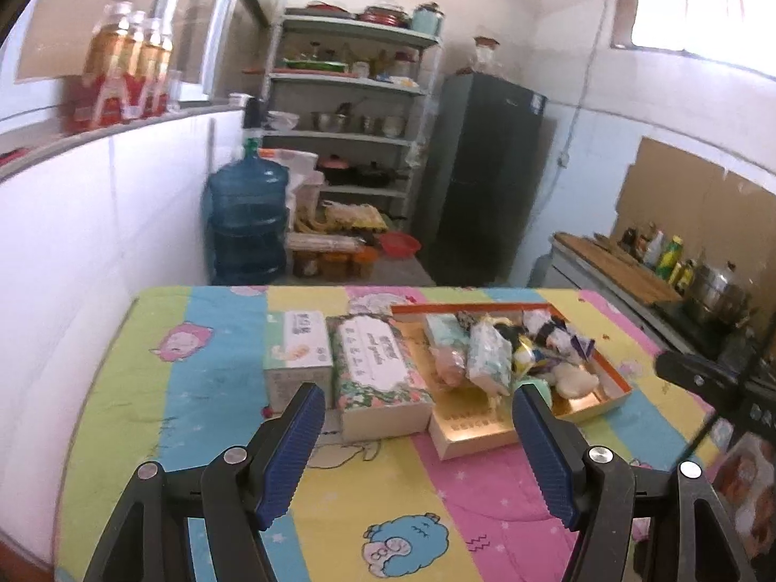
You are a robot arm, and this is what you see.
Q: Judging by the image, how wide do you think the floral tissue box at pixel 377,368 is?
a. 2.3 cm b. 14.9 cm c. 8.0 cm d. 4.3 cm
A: c
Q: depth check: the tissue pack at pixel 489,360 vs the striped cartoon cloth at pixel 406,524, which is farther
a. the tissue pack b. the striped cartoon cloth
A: a
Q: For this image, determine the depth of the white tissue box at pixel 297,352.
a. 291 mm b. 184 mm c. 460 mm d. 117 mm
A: a
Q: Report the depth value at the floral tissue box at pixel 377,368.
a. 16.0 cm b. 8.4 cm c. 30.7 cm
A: c
